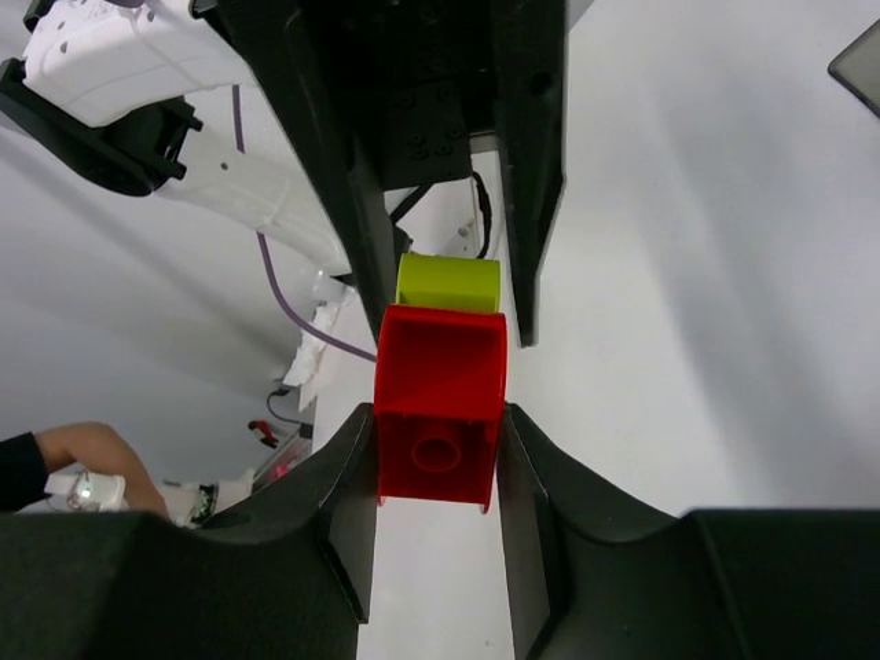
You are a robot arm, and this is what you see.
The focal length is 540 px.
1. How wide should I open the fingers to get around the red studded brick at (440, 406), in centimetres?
3.2 cm.
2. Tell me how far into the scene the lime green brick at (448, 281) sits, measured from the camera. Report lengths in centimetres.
16.4 cm.
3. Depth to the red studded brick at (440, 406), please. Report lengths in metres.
0.133 m.
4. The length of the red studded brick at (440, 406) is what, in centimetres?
5.3 cm.
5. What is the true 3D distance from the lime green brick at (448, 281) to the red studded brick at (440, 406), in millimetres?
46 mm.
